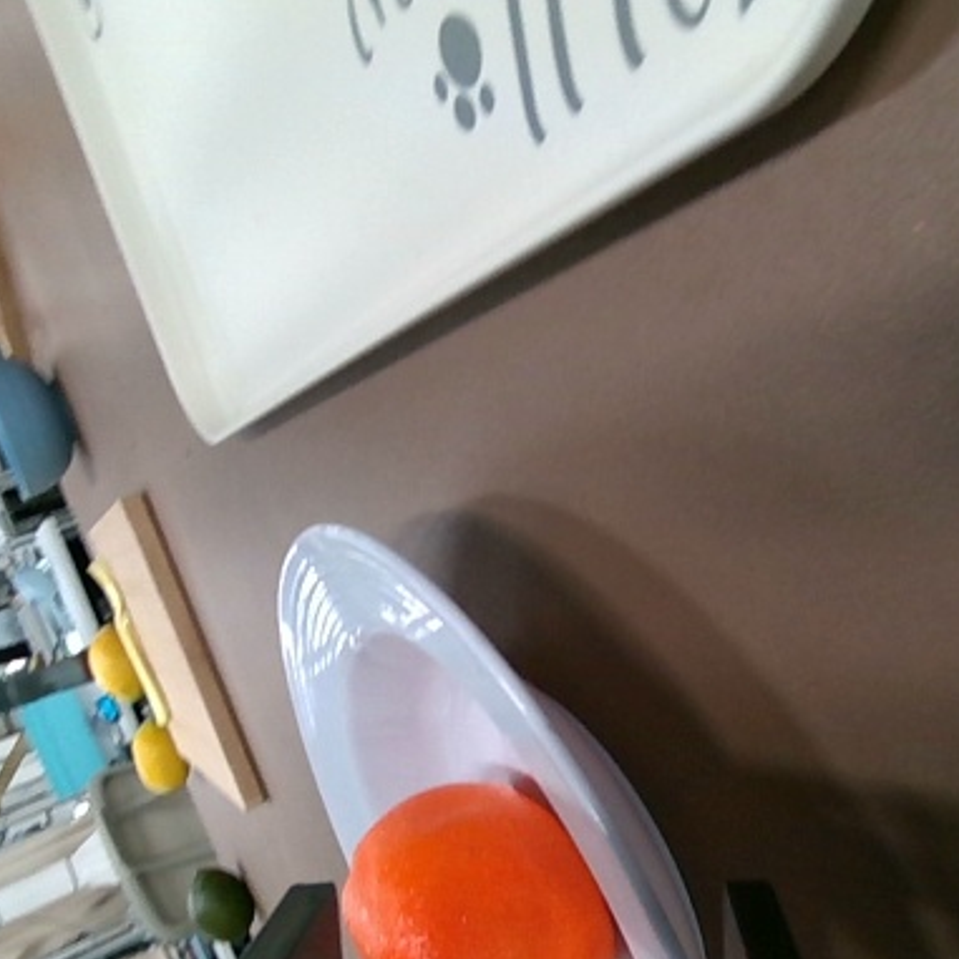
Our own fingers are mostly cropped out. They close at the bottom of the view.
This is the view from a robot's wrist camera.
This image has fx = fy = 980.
approach-axis distance from the jaw tips to the orange seen at (474, 907)	6.4 centimeters
sideways and up-down TCP shift to the plate seen at (414, 706)	4.1 centimeters left, 0.4 centimeters up
gripper lateral delta to the orange seen at (474, 907)	1.7 centimeters left
forward gap from the fingertips along the gripper's axis to the plate seen at (414, 706)	12.6 centimeters
